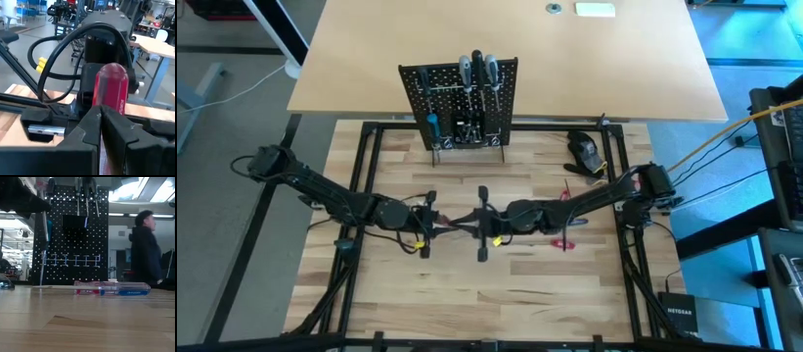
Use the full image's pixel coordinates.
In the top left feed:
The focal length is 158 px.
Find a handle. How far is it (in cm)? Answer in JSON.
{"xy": [112, 94], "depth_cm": 11.9}
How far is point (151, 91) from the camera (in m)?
2.151
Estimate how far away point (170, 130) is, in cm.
17.6
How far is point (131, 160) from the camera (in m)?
0.057
